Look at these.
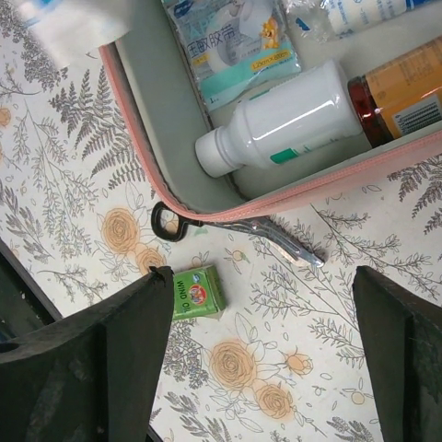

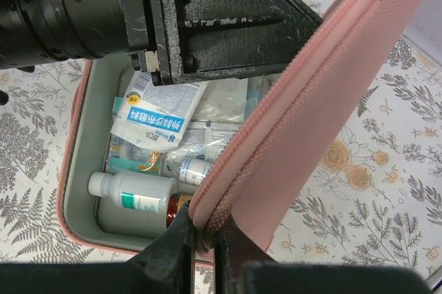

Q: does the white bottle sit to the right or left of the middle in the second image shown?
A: left
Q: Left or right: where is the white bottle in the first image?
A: right
